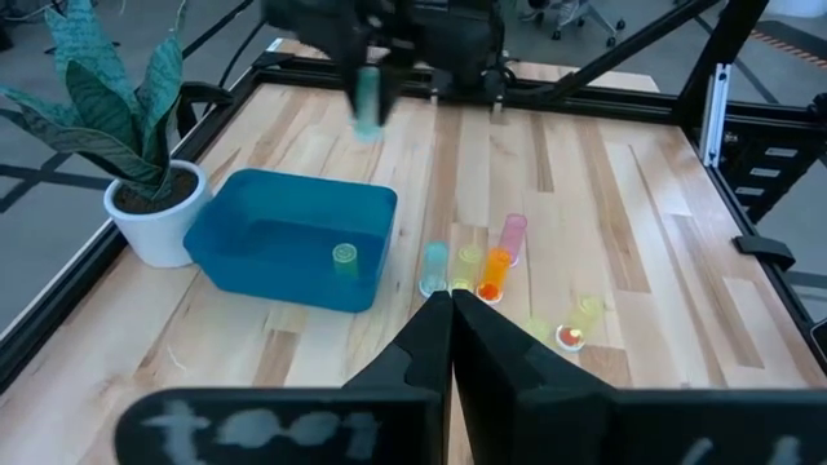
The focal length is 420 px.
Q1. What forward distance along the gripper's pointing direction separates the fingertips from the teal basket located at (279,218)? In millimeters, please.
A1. 371 millimeters

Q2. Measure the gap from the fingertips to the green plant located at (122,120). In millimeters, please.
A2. 379 millimeters

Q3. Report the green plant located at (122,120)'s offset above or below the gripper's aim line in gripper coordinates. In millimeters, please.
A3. Up by 27 millimeters

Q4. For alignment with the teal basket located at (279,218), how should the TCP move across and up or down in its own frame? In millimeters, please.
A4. Left by 172 millimeters, down by 93 millimeters

